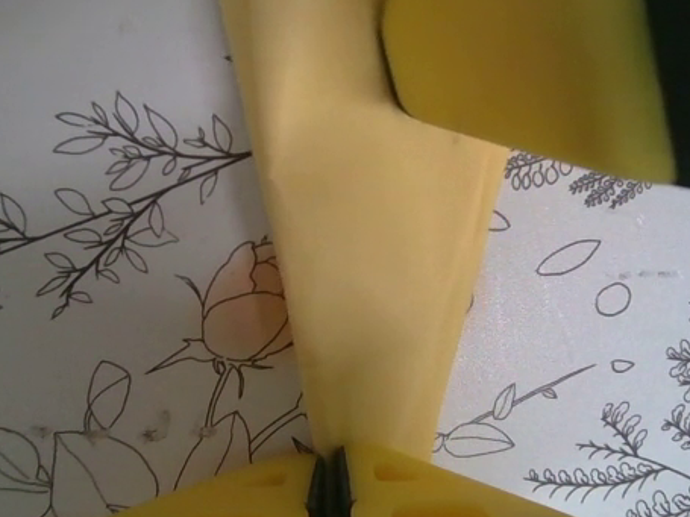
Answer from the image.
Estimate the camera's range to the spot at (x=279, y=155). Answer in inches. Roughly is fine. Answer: Close to 3 inches.
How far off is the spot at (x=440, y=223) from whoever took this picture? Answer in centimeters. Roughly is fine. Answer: It's about 9 centimeters away.
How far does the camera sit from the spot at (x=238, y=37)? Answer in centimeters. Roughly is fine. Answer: Approximately 8 centimeters.
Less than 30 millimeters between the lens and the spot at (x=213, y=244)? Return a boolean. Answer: false
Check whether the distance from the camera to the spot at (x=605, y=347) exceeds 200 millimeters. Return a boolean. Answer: false
